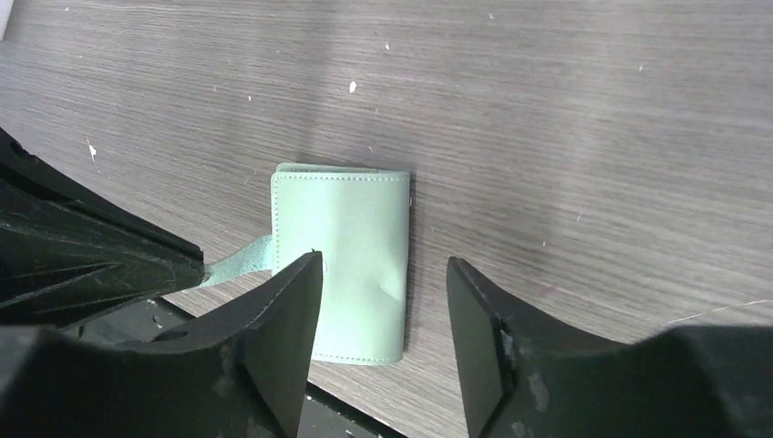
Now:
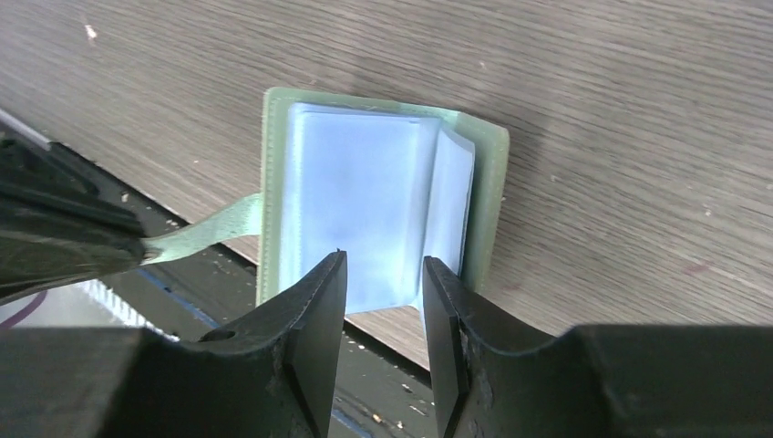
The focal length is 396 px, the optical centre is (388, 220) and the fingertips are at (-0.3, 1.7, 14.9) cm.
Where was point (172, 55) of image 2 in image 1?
[152, 162]
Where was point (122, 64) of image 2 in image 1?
[115, 172]
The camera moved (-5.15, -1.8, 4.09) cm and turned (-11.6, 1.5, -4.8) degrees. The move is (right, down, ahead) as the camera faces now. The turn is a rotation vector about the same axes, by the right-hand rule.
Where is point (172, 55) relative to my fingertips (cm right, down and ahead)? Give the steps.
In image 1: (152, 162)
Lens distortion: small
Without the rotation = (152, 162) rotated by (11.6, -1.5, 4.8) degrees = (133, 53)
Disparity in x = 133 - 172 = -39 px
Pixels from centre = 133 - 388 = -255 px
Depth = (focal length * move right - pixels from centre * move ahead) / disparity = (396 * (-5.15) - (-255) * 4.09) / (-39) = (-2039.4 - (-1042.95)) / (-39) = -996.45 / (-39) = 25.6 cm
Right of the camera ~ -14.2 cm
Down from the camera ~ -10.8 cm
Offset = (right, down, depth) - fingertips = (-14.2, -10.8, 25.6) - (-0.3, 1.7, 14.9) = (-13.9, -12.5, 10.7) cm
If I closed now, would that point be between the fingertips? no
